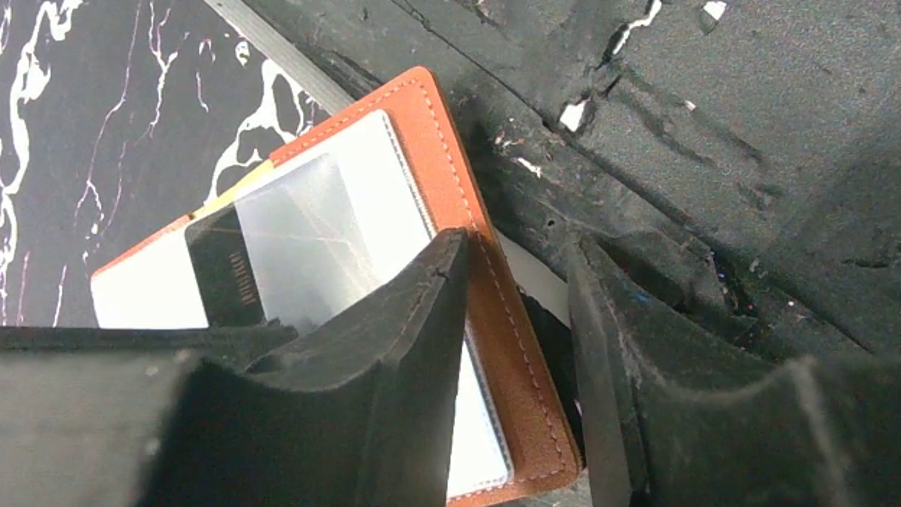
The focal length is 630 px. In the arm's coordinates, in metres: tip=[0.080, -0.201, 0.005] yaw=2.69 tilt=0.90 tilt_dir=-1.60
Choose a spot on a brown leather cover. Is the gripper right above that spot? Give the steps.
Brown leather cover: pixel (543, 449)
Spot straight below the gripper: (515, 244)
Error right in the image ≈ 0.012 m
Error up in the image ≈ -0.044 m
Image right, in the arm's axes = (cos(yaw), sin(yaw)) = (cos(2.69), sin(2.69)) = (-0.900, 0.436)
Image up, in the arm's axes = (-sin(yaw), cos(yaw)) = (-0.436, -0.900)
Move = error right · image right + error up · image up = 0.012 · (-0.900, 0.436) + (-0.044) · (-0.436, -0.900) = (0.008, 0.045) m
Target = tip + move = (0.080, -0.201) + (0.008, 0.045) = (0.088, -0.156) m
Distance to move = √(0.008² + 0.045²) = 0.046 m
Lined up (within 0.02 m)? 0.046 ≥ 0.02, so no
